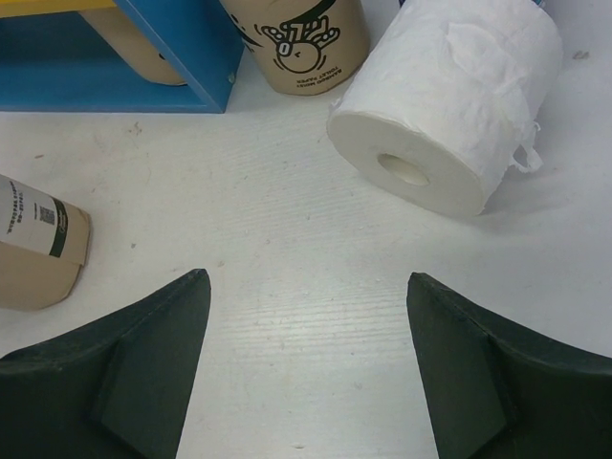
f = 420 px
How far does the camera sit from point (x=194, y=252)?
Roughly 0.354 m.
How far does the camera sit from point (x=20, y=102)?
Roughly 0.483 m.
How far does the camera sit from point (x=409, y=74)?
Roughly 0.217 m.
